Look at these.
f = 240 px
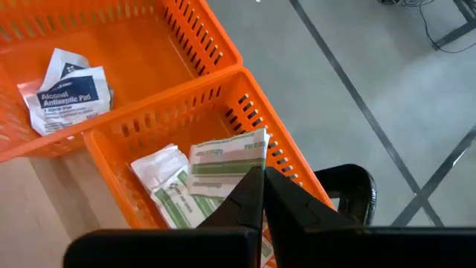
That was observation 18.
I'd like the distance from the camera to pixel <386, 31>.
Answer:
1971 millimeters.
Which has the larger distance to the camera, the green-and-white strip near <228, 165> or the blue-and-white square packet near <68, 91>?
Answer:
The blue-and-white square packet.
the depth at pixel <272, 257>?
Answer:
180 millimeters.
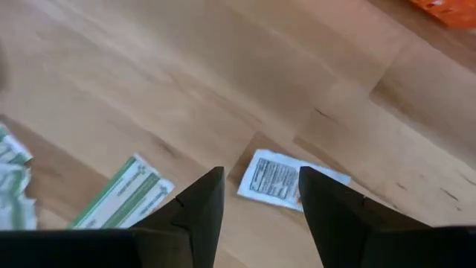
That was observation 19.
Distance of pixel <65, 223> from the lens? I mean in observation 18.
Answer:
157 millimeters.
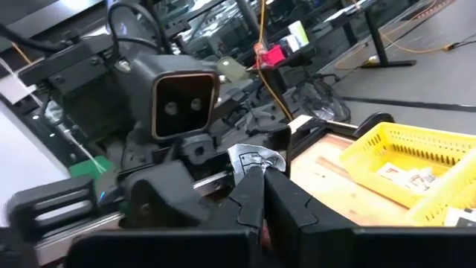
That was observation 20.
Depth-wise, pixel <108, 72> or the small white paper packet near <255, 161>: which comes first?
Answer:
The small white paper packet near <255, 161>.
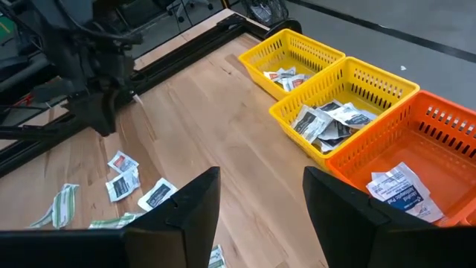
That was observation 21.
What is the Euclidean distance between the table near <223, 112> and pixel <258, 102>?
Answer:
67 millimeters.
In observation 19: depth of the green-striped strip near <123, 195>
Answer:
161 millimeters.
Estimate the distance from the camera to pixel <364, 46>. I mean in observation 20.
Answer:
3840 millimeters.
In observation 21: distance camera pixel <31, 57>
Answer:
724 millimeters.
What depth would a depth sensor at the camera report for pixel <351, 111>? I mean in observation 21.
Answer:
330 millimeters.
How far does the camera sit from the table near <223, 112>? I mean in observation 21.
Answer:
447 millimeters.
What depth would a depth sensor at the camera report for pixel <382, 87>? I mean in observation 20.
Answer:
2594 millimeters.
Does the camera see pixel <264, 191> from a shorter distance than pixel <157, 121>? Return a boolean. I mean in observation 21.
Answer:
True
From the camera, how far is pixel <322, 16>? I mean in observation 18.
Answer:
1700 millimeters.
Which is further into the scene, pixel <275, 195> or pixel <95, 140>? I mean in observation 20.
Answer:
Pixel <95, 140>.
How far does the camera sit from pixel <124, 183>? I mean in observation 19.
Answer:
160 millimeters.
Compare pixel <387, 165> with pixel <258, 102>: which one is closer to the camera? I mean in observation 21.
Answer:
Pixel <387, 165>.
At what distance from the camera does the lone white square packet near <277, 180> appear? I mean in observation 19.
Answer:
151 millimeters.
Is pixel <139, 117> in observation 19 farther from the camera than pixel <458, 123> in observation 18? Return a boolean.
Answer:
False
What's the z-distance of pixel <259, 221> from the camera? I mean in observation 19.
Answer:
160 millimeters.
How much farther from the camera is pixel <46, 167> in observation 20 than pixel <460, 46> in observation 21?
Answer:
1473 millimeters.
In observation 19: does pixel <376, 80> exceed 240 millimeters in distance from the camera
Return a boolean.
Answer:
False
